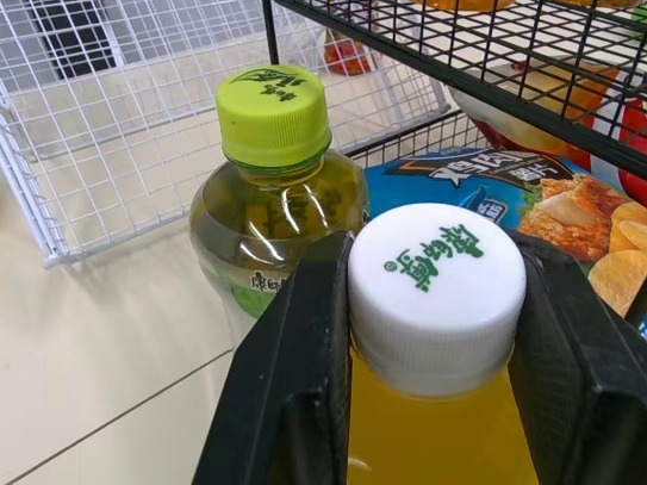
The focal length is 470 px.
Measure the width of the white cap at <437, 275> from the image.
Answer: That'd be about 0.028 meters.
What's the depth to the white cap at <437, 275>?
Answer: About 0.078 meters.
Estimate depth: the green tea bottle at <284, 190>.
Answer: About 0.139 meters.
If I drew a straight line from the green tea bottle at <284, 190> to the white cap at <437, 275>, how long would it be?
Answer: That's roughly 0.074 meters.
